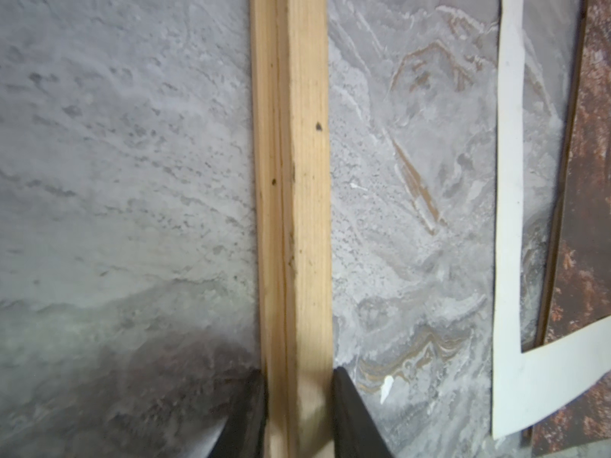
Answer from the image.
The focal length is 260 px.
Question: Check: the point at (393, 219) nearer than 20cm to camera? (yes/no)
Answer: Yes.

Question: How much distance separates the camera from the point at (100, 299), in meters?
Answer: 0.074m.

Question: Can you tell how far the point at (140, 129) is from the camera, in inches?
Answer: 3.1in.

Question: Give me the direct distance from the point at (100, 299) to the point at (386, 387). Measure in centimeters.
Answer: 12.5cm.

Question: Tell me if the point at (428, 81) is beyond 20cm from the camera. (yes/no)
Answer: No.

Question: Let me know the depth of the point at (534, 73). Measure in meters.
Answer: 0.184m.

